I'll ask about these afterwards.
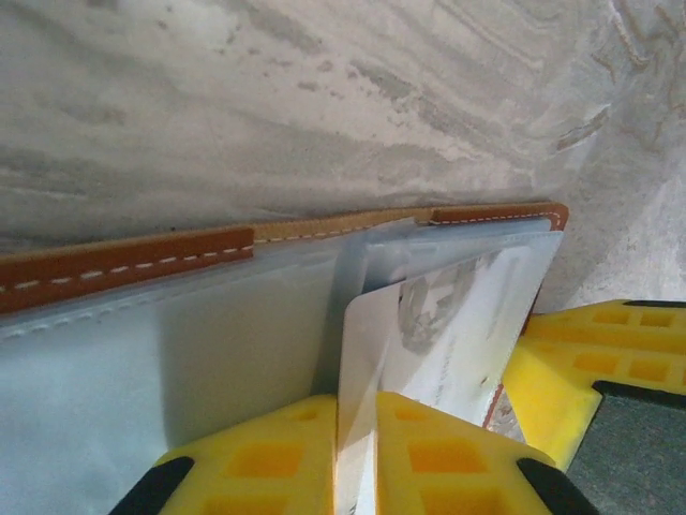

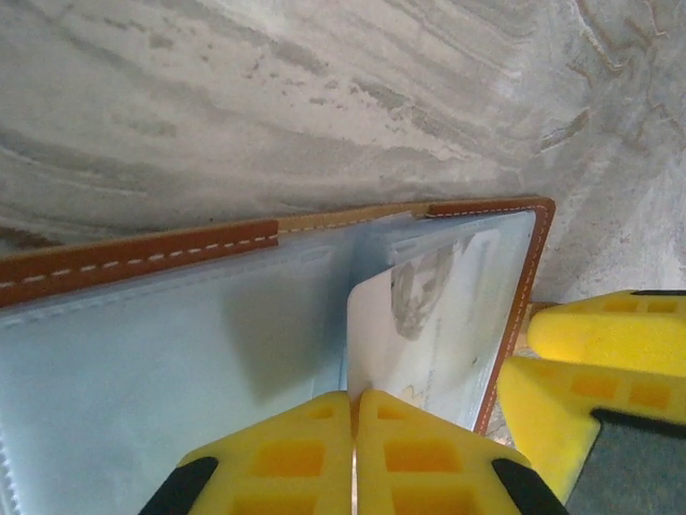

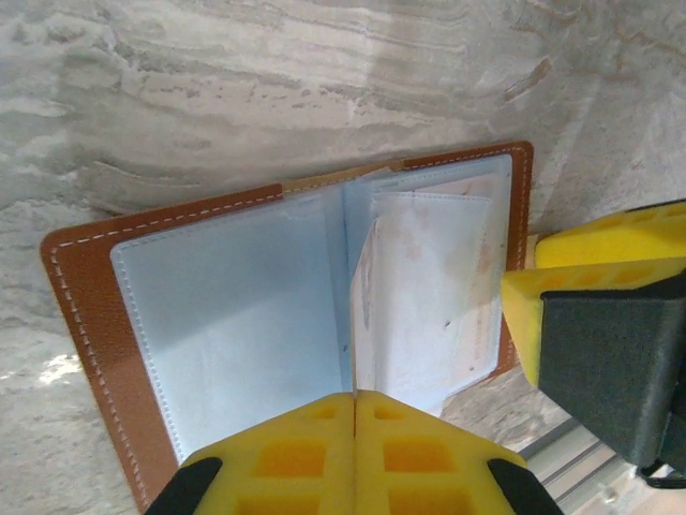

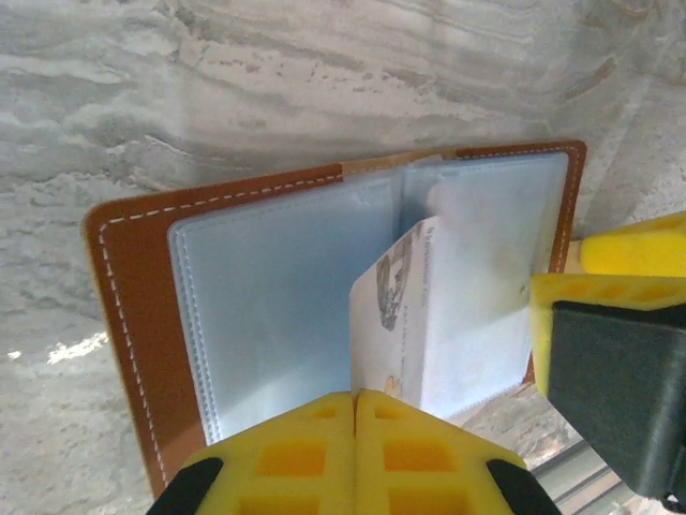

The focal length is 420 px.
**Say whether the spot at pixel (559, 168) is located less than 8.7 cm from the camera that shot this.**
no

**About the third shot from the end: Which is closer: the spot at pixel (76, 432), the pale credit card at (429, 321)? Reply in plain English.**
From the camera's viewpoint, the closer of the spot at pixel (76, 432) and the pale credit card at (429, 321) is the spot at pixel (76, 432).

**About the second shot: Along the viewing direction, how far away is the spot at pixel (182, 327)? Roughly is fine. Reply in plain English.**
Measured from the camera, the spot at pixel (182, 327) is 7 cm away.

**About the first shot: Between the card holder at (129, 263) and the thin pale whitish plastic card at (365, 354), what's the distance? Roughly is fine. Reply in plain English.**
A straight line from the card holder at (129, 263) to the thin pale whitish plastic card at (365, 354) would be 5 cm long.

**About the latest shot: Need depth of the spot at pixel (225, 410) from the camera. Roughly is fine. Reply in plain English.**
Relative to the camera, the spot at pixel (225, 410) sits at a depth of 12 cm.

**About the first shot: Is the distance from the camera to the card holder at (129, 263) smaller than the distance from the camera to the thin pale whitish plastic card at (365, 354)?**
yes

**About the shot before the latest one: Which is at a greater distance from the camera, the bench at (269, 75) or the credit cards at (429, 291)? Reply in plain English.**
Of the bench at (269, 75) and the credit cards at (429, 291), the one sitting further away is the credit cards.

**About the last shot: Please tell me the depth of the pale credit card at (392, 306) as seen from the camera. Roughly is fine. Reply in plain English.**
The pale credit card at (392, 306) has a depth from the camera of 12 cm.

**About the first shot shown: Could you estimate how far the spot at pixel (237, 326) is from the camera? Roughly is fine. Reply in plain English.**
Measured from the camera, the spot at pixel (237, 326) is 7 cm away.

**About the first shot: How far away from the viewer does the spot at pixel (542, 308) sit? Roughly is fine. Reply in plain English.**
Looking through the camera, the spot at pixel (542, 308) is about 15 cm away.

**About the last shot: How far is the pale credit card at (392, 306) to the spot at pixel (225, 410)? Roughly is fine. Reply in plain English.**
From the pale credit card at (392, 306) to the spot at pixel (225, 410) it is 6 cm.

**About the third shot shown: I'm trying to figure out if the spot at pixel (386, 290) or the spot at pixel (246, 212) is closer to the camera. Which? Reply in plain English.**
Measured from the camera, the closer of the spot at pixel (386, 290) and the spot at pixel (246, 212) is the spot at pixel (246, 212).

